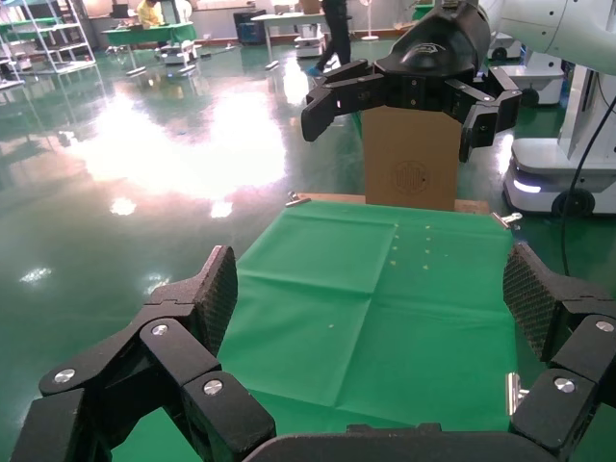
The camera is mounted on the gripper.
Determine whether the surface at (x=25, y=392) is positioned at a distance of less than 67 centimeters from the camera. nope
